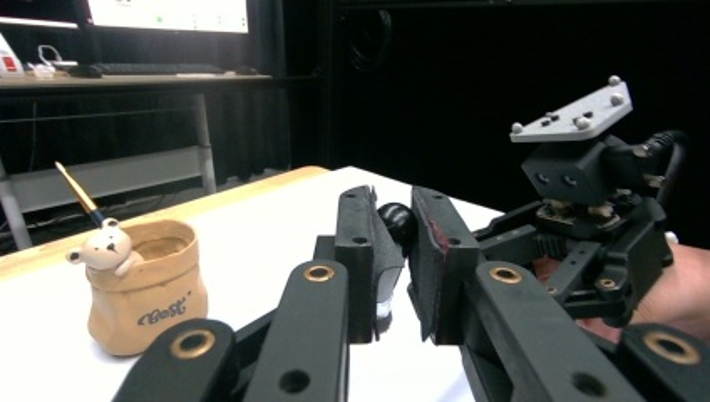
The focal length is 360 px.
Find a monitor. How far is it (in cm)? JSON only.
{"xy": [200, 15], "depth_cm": 162.6}
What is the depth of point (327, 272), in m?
0.074
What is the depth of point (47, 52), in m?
1.369
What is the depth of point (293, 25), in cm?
146.0
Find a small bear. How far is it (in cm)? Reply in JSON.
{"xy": [108, 253], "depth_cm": 22.8}
